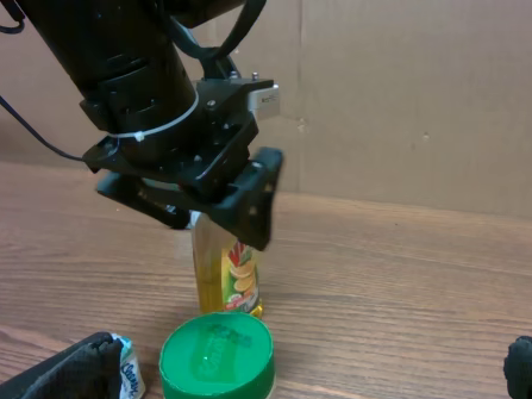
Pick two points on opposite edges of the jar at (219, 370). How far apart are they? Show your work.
True size ≈ 6.1 cm
Edge pixels: (160, 370), (274, 370)
Apparent size = 274 − 160 = 114 px
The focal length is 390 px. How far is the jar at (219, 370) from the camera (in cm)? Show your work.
Depth = focal length × true size / apparent size = 390 × 6.1 / 114 = 20.9 cm
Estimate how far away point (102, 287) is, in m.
0.408
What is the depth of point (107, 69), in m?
0.187
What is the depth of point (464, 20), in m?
0.507
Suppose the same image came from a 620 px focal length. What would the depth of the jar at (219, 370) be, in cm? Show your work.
Depth = focal length × true size / apparent size = 620 × 6.1 / 114 = 33.2 cm
